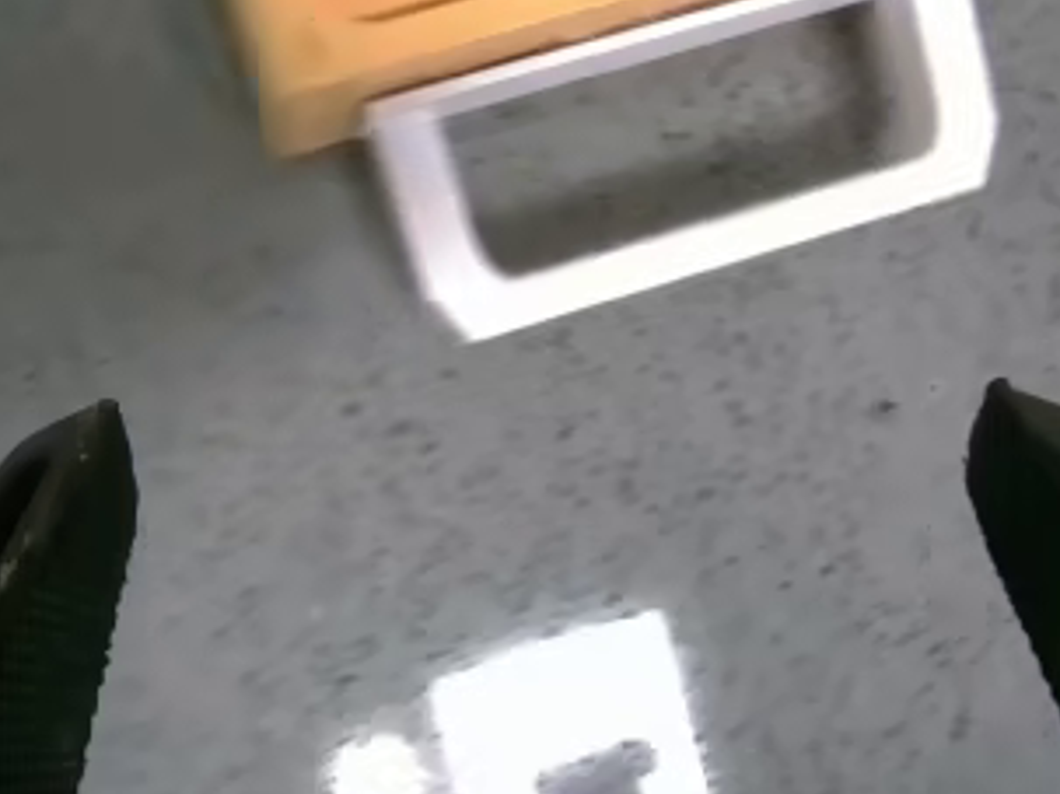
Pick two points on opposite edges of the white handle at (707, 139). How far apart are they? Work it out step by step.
Actual span ≈ 14.7 cm
Endpoints: (399, 228), (984, 61)
Apparent span = sqrt((984 - 399)^2 + (228 - 61)^2) = 608 px
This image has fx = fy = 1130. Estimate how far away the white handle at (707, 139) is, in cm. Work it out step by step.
Depth = focal length * actual span / apparent span = 1130 * 14.7 / 608 = 27.3 cm
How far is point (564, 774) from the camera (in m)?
0.318
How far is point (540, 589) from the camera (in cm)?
31.1
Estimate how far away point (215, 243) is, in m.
0.289
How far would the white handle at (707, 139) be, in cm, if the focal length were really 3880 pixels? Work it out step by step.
Depth = focal length * actual span / apparent span = 3880 * 14.7 / 608 = 93.8 cm
